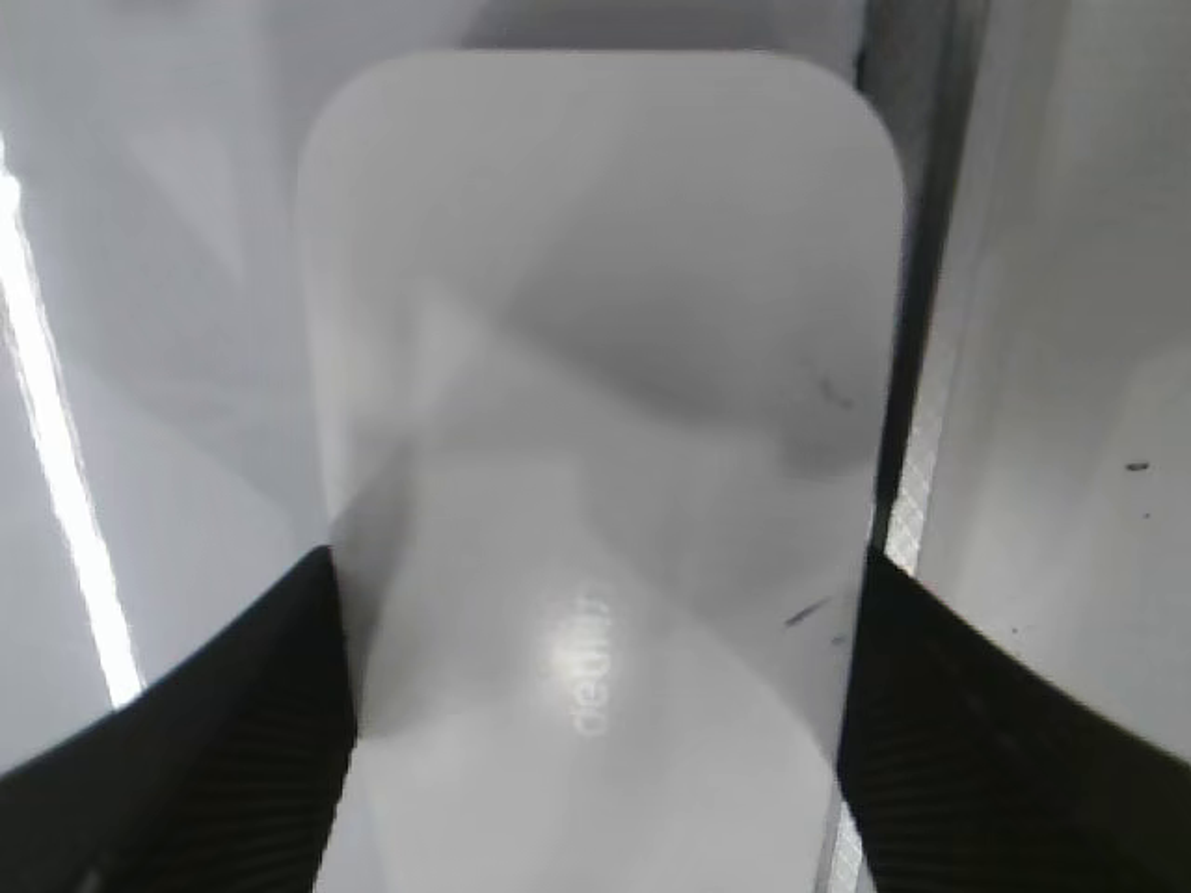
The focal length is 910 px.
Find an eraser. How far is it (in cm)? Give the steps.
Pixel: (596, 373)
Endpoints: (324, 471), (873, 471)
Size in the image = 873 − 324 = 549 px
True size ≈ 6.3 cm
Distance = focal length × true size ÷ size in the image = 910 × 6.3 ÷ 549 = 10.4 cm
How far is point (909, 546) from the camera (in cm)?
14.5
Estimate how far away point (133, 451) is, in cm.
13.1
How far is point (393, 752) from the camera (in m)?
0.119
